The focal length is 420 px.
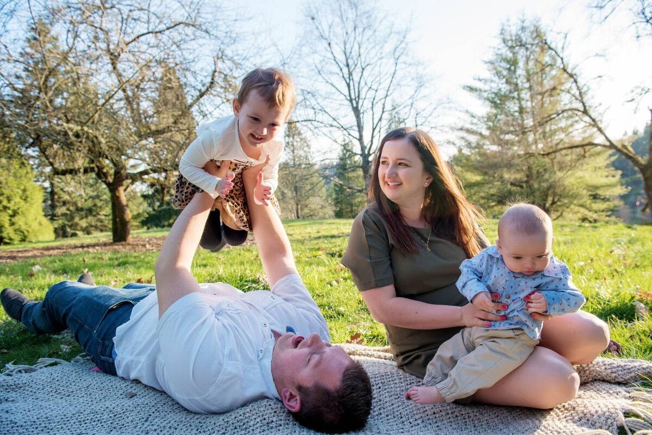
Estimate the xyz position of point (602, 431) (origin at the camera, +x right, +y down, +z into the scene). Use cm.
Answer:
(129, 100, 197)

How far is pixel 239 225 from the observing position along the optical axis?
11.9 feet

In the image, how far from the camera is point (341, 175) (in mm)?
17047

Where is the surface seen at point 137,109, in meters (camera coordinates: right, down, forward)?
(-4.37, -2.50, 9.74)

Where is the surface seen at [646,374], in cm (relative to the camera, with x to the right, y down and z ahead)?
(195, 96, 256)

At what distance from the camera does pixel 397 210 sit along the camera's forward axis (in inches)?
110

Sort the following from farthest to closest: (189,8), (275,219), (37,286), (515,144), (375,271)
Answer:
(515,144) > (189,8) > (37,286) > (275,219) > (375,271)

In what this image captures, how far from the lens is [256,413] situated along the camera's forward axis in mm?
2092

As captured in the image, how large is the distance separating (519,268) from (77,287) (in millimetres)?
3249

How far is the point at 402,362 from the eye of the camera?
8.96ft

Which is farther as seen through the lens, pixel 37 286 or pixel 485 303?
pixel 37 286

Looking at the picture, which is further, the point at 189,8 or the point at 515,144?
the point at 515,144

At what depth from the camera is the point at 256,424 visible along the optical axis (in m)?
2.02

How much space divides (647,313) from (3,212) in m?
20.2

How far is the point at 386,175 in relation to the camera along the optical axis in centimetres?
271

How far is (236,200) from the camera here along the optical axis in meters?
3.48

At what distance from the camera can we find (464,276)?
2.26 meters

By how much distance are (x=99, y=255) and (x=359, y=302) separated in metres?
6.79

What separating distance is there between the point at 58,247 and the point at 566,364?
13.5m

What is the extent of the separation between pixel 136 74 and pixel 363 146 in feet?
29.1

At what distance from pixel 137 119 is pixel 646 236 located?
1325cm

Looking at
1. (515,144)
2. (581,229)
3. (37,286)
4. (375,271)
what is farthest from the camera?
(515,144)

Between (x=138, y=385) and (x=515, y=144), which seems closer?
(x=138, y=385)
